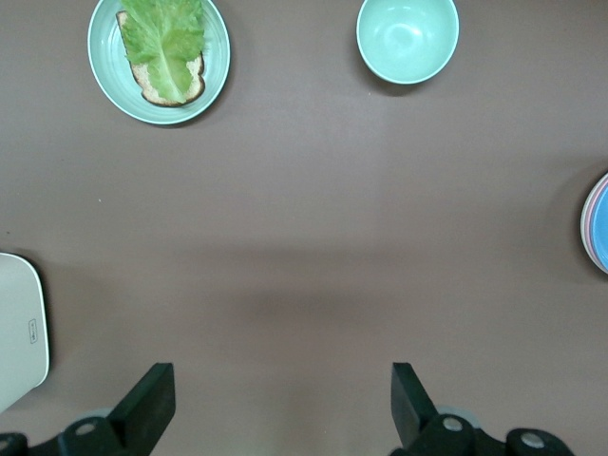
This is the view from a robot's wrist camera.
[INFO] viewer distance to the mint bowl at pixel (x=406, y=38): 0.524 m
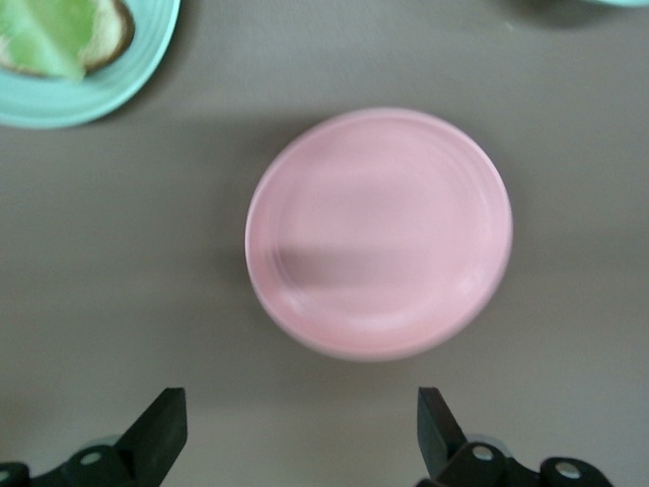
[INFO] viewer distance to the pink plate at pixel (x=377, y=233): 0.310 m
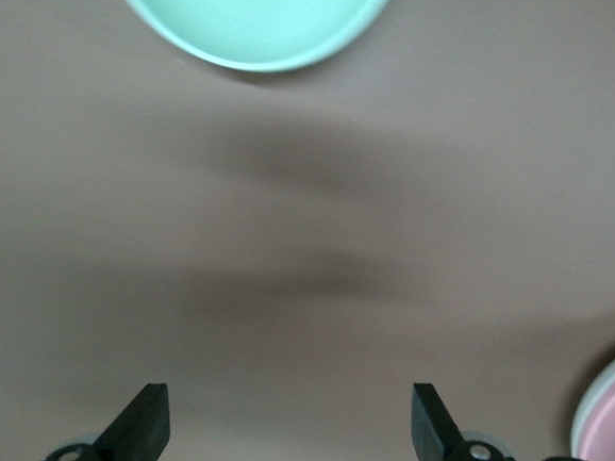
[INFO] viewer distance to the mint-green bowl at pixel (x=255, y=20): 0.227 m
